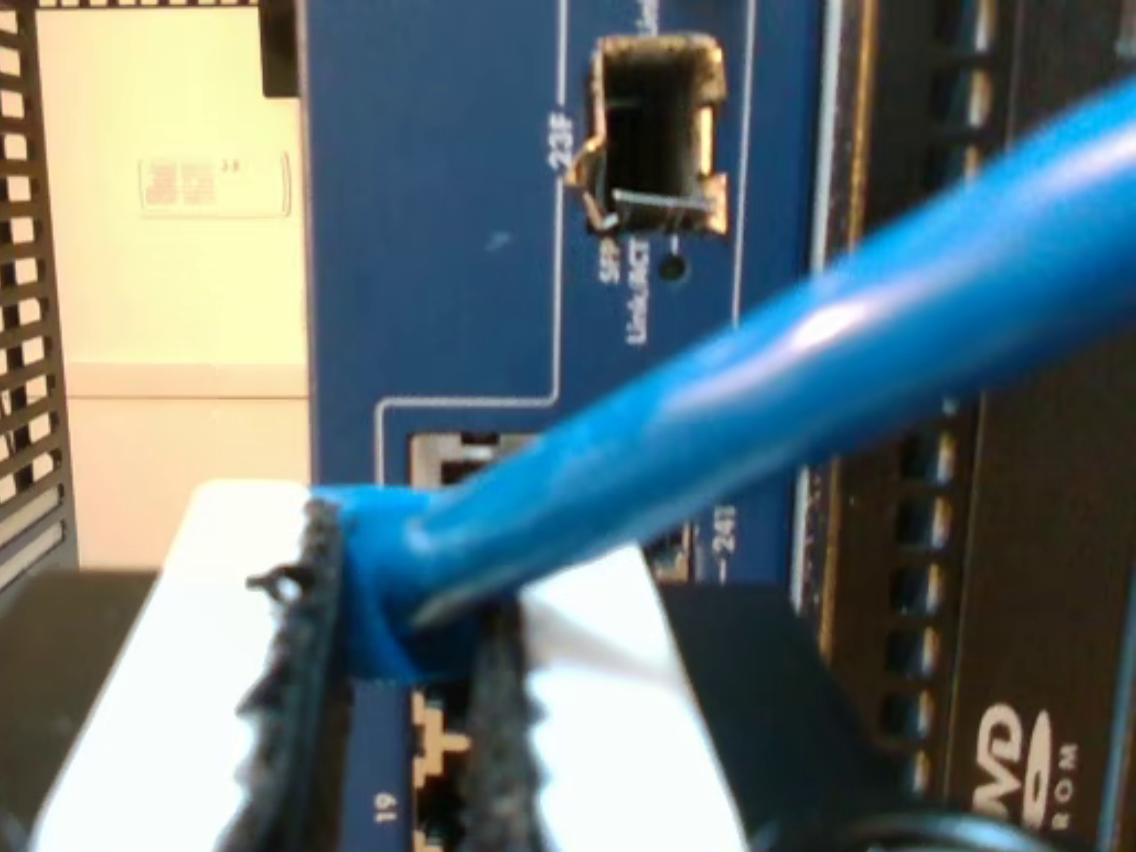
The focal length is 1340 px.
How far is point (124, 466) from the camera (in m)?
2.99
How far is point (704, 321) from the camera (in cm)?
12.2
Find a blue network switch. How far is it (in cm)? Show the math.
Pixel: (477, 314)
Opposite edges: (312, 241), (808, 241)
Apparent span = 808 - 312 = 496 px
Actual span ≈ 4.4 cm
Distance = focal length × actual span / apparent span = 1340 × 4.4 / 496 = 11.9 cm
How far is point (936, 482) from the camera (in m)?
0.12
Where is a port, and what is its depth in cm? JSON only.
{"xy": [642, 175], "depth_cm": 11.8}
